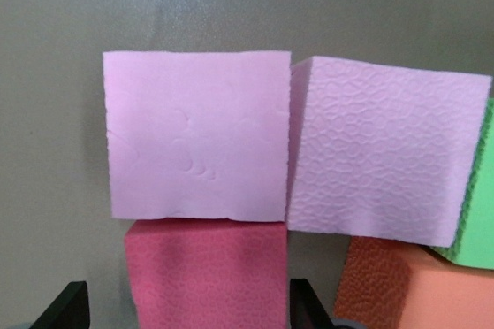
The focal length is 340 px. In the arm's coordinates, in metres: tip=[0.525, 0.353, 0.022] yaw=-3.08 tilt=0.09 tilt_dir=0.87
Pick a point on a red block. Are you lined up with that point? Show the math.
Red block: pixel (207, 296)
Going straight down, the gripper lands at: (190, 285)
Offset right in the picture ≈ 0.011 m
Offset up in the picture ≈ 0.014 m, after correcting for the viewing angle (in raw pixels, the point is below the landing spot)
Picture right, in the arm's axes = (cos(yaw), sin(yaw)) = (cos(-3.08), sin(-3.08)) = (-0.998, -0.062)
Picture up, in the arm's axes = (-sin(yaw), cos(yaw)) = (0.062, -0.998)
Move = offset right × picture right + offset up × picture up = 0.011 × (-0.998, -0.062) + 0.014 × (0.062, -0.998) = (-0.010, -0.015) m
New position = tip + move = (0.525, 0.353) + (-0.010, -0.015) = (0.515, 0.338) m
Length of the move = √((-0.010)² + (-0.015)²) = 0.018 m
Lined up (within 0.02 m)? 0.018 < 0.02, so yes
